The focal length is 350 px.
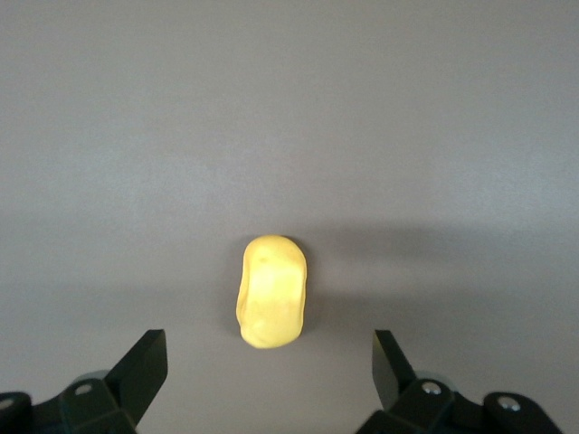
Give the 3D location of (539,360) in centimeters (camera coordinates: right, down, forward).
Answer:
(21.7, 12.2, 30.4)

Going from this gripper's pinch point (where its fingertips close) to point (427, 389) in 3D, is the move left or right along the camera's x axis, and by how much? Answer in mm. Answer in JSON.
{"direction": "right", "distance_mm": 51}

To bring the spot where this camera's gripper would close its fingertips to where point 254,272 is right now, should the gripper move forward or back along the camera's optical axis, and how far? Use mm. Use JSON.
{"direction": "forward", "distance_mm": 102}

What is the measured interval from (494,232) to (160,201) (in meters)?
0.29

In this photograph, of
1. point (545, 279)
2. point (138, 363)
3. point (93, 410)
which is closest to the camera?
point (93, 410)

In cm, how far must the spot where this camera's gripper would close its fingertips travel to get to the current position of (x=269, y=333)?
10.5

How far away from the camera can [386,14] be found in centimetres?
30.1

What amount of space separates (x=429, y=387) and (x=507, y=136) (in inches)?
10.77

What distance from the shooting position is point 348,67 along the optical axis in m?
0.30

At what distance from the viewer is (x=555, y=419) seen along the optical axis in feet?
1.01

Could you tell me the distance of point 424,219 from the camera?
30.4 centimetres

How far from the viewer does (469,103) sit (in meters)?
0.30

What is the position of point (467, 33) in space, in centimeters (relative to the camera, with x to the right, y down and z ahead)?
(15.1, -16.2, 30.1)

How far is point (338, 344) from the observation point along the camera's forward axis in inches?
12.13

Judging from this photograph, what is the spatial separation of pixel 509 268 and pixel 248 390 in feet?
0.83

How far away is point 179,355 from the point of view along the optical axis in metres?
0.31

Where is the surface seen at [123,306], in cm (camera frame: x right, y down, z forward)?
(-15.0, 7.6, 31.1)

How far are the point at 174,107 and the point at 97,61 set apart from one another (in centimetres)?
8.0

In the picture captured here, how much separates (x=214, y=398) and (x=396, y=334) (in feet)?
0.56

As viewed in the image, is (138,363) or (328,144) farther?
(328,144)

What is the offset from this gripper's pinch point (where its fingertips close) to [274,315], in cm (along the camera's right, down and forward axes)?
(-0.3, 0.9, 10.1)

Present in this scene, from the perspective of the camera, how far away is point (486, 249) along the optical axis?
303mm

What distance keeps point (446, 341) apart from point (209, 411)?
21.9 cm

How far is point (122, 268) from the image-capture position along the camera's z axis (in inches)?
12.20

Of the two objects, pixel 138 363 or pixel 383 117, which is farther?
pixel 383 117

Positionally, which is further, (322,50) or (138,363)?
(322,50)

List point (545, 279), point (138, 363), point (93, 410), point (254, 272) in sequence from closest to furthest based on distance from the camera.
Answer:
point (93, 410) < point (138, 363) < point (254, 272) < point (545, 279)
